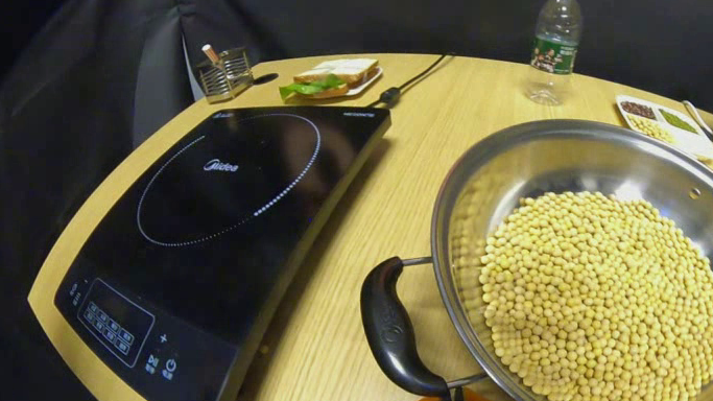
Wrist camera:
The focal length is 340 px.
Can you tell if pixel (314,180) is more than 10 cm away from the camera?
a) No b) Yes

b) Yes

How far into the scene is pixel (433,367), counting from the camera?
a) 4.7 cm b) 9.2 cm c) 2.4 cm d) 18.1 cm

d) 18.1 cm

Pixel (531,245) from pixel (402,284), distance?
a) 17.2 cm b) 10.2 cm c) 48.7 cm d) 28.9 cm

b) 10.2 cm

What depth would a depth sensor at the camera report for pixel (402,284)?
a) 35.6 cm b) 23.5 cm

b) 23.5 cm

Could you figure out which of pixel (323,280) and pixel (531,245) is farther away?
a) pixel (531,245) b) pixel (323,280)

b) pixel (323,280)

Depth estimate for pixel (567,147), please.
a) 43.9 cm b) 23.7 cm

b) 23.7 cm

